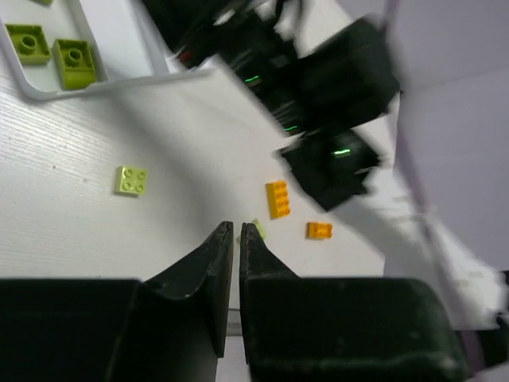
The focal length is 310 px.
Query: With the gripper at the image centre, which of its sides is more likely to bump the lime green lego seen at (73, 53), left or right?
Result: left
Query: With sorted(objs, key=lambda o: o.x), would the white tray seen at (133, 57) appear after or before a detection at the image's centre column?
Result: before
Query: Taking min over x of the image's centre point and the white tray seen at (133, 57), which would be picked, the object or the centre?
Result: the object
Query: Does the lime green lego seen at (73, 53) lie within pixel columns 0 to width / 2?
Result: yes
